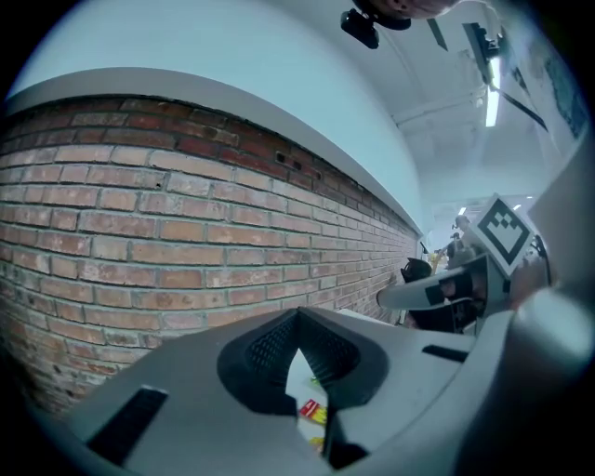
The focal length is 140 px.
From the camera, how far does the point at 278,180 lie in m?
0.458

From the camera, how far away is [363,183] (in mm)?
709

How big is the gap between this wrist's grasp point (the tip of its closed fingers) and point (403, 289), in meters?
0.104

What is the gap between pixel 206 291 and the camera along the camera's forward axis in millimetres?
320

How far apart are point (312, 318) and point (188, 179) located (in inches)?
16.17

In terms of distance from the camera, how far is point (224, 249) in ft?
1.161

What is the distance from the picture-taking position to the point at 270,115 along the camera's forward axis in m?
0.323

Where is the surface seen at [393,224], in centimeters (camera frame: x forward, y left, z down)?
(124.1, -97.4, -15.0)

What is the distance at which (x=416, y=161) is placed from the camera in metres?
2.350

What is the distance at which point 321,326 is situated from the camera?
0.076 meters

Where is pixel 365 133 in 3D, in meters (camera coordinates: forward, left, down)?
(0.623, -0.384, -0.588)

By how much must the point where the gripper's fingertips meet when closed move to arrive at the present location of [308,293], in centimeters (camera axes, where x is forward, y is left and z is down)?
(42.3, -3.9, 16.0)

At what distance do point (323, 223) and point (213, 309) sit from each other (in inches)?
19.69

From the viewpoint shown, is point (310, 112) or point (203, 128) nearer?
point (203, 128)

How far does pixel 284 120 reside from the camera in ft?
1.120

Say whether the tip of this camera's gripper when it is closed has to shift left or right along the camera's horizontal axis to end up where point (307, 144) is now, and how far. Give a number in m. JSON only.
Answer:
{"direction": "right", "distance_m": 0.031}

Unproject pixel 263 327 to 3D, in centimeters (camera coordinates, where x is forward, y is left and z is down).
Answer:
(7.2, 1.9, 5.1)

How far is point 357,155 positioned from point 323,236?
1.275 feet

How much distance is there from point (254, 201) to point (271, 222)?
84 millimetres

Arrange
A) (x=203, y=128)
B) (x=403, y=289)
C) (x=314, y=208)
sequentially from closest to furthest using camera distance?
1. (x=403, y=289)
2. (x=203, y=128)
3. (x=314, y=208)

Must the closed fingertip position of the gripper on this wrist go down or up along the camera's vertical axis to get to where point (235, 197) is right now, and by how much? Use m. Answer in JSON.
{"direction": "up", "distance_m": 0.173}

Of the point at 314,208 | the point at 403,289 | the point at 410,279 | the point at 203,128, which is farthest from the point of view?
the point at 410,279

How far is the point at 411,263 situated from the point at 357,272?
29.12 inches

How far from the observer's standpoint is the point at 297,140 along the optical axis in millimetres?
437

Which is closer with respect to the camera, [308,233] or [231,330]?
[231,330]

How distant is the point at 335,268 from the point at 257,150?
577mm

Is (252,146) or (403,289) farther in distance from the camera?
(252,146)
